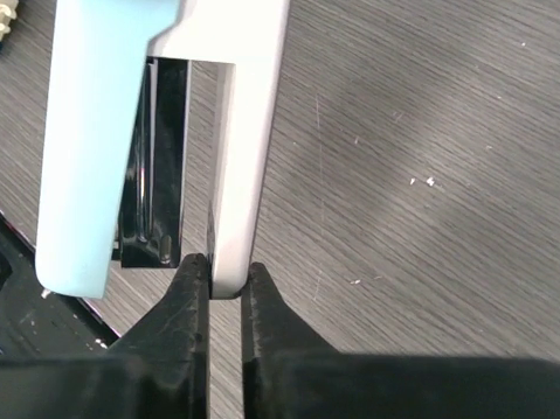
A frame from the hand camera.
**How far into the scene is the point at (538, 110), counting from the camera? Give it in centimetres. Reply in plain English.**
The camera is separated from the point at (538, 110) by 23.4 centimetres.

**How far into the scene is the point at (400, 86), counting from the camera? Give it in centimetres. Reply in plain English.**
The camera is separated from the point at (400, 86) by 25.5 centimetres.

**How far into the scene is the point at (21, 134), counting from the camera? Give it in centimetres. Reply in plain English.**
The camera is separated from the point at (21, 134) by 34.0 centimetres.

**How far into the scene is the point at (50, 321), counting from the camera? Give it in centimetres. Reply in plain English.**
The camera is separated from the point at (50, 321) by 31.8 centimetres.

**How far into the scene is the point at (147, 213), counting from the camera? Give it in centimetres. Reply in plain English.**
The camera is separated from the point at (147, 213) by 12.7 centimetres.

